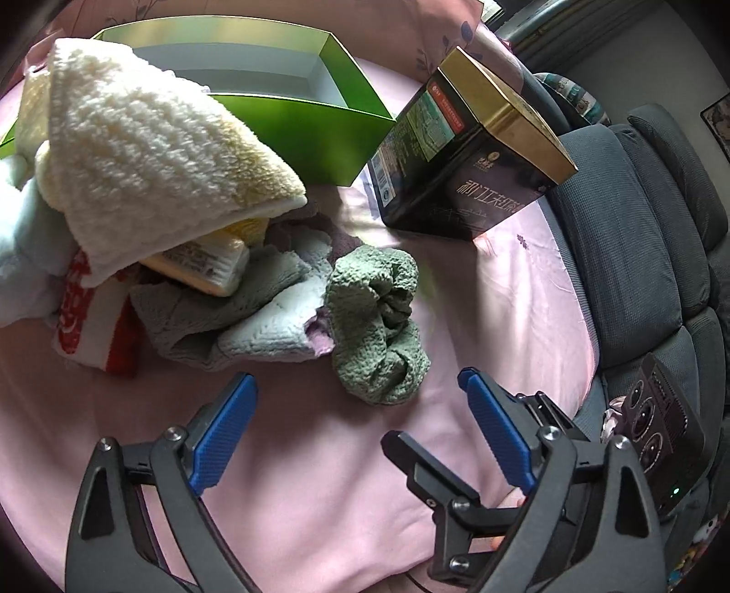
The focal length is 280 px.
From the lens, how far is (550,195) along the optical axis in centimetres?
62.7

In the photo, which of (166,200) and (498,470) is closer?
(166,200)

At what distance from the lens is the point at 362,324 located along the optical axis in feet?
0.461

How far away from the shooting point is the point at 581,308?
50.9cm

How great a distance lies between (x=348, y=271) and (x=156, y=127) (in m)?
0.098

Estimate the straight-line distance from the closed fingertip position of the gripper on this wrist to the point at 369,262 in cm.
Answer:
5.5

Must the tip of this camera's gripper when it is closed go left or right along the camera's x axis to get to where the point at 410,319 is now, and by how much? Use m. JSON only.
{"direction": "right", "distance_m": 0.030}

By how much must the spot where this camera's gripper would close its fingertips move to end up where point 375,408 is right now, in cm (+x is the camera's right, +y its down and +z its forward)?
(0.6, 3.4, 3.5)

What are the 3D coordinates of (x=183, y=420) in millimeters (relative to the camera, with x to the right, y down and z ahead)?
(-93, 62, 110)

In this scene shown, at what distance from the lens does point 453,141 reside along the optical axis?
0.512 feet

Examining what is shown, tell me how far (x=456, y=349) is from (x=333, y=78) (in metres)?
0.277

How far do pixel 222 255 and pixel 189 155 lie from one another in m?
0.039

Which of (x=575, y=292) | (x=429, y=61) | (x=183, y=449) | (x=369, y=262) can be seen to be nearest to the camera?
(x=183, y=449)

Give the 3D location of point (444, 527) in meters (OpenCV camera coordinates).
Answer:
(0.031, 0.089, 0.079)

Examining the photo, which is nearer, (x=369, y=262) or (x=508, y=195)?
(x=369, y=262)

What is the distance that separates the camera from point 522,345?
0.887 ft

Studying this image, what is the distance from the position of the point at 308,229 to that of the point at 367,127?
7.7 cm

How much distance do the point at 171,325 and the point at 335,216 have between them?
0.465ft

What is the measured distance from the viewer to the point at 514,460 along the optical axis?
0.067 m

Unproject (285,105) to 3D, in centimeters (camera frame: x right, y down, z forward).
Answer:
(-4.2, -10.2, 11.8)

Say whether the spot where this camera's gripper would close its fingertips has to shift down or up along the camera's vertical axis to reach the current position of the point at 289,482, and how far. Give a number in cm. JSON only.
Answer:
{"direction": "down", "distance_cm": 6.5}

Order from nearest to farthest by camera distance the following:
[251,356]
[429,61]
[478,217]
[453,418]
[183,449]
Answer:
[183,449], [251,356], [453,418], [478,217], [429,61]

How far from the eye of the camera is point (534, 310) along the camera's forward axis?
0.318m

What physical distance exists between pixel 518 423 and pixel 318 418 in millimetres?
108

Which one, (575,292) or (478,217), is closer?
(478,217)

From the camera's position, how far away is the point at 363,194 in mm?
228

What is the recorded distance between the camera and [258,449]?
124 mm
